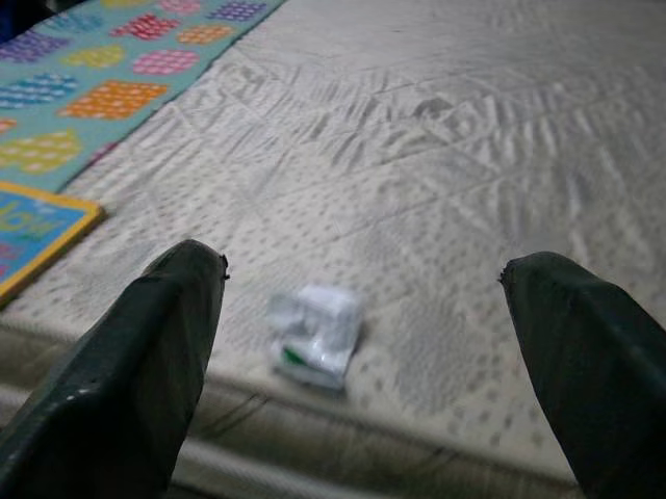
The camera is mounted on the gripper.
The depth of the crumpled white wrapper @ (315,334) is 320 mm.
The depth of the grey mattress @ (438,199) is 481 mm.
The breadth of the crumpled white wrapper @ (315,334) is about 75 mm.
